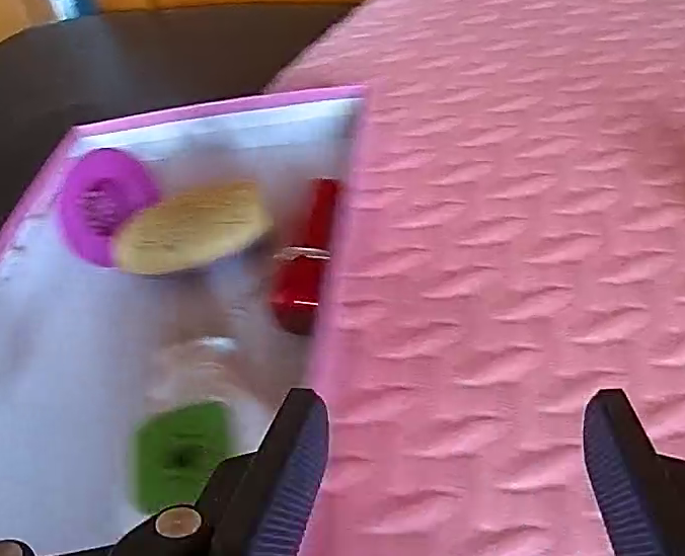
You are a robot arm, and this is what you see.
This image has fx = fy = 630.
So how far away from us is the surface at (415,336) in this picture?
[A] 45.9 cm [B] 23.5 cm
B
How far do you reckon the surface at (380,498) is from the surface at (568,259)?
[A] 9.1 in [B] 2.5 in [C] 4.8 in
C
